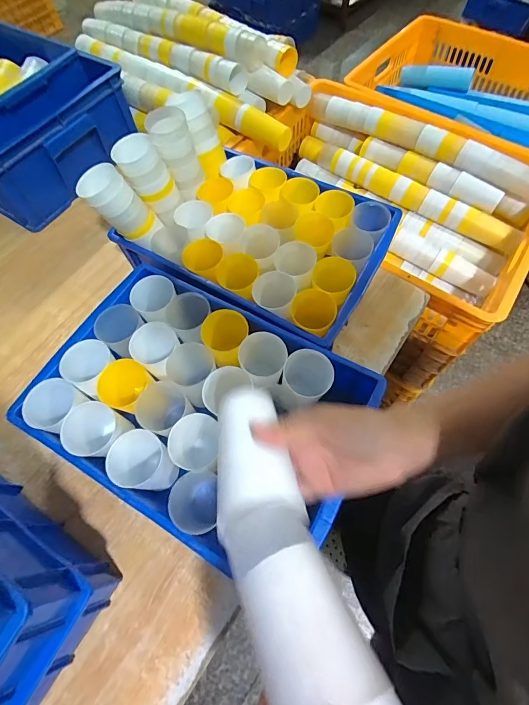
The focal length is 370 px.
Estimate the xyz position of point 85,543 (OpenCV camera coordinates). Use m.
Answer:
(-0.227, 0.238, 0.516)

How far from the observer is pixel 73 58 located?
0.66 metres

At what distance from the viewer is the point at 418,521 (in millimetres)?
449

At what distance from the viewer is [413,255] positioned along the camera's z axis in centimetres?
84.7

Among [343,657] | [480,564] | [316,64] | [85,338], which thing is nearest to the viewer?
[343,657]

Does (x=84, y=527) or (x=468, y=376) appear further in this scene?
(x=468, y=376)

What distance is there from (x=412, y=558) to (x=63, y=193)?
0.84 metres

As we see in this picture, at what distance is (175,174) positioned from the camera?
59.0 centimetres

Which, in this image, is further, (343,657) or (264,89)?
(264,89)

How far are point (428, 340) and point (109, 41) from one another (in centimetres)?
116.4

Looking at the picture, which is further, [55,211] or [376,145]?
[376,145]

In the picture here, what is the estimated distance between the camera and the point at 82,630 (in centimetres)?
48.1

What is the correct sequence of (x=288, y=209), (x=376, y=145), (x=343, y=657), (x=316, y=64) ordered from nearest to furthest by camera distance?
(x=343, y=657) → (x=288, y=209) → (x=376, y=145) → (x=316, y=64)

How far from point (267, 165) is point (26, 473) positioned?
61.9cm

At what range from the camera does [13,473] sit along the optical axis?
0.56 m

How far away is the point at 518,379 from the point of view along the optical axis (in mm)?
327

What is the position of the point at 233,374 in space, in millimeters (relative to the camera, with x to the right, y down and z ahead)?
(-38, 22, 478)

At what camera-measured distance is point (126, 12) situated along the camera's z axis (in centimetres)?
92.2

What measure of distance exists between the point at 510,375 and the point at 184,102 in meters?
0.61

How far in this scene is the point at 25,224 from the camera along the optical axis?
0.75 metres

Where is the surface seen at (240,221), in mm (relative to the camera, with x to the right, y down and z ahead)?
(-38, -220, 593)

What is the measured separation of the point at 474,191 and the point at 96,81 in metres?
0.82

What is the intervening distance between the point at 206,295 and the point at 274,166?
281mm
